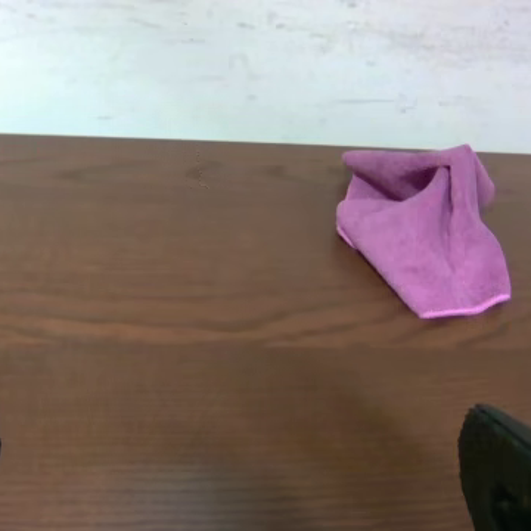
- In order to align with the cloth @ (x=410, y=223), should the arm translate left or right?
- My answer: right.
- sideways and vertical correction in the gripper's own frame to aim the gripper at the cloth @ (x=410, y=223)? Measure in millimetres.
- Shift 151mm right and 62mm down.
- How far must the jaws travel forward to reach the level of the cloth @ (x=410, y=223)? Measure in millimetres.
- Around 300mm forward.
